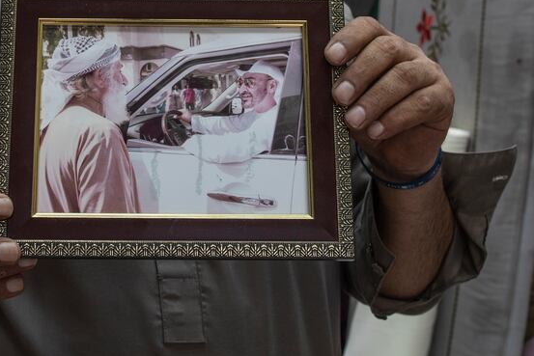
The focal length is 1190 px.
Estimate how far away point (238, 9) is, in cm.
97.2
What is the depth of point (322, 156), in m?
0.960
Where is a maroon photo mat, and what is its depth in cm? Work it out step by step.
Location: (170, 226)
Edges: (14, 110), (332, 136)
Size in the image = √((332 - 14)² + (136 - 110)²) = 319 px
Physical size ≈ 25.8 cm
Distance from the camera = focal length × physical size / size in the image = 1190 × 25.8 / 319 = 96.2 cm
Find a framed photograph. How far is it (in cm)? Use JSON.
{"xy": [172, 123], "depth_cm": 96.8}
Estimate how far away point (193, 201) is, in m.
0.956
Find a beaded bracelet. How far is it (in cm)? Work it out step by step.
Location: (404, 184)
Edges: (365, 171), (435, 175)
Size in the image = √((435 - 365)² + (175 - 171)²) = 70 px
Physical size ≈ 6.2 cm
Distance from the camera = focal length × physical size / size in the image = 1190 × 6.2 / 70 = 105.4 cm
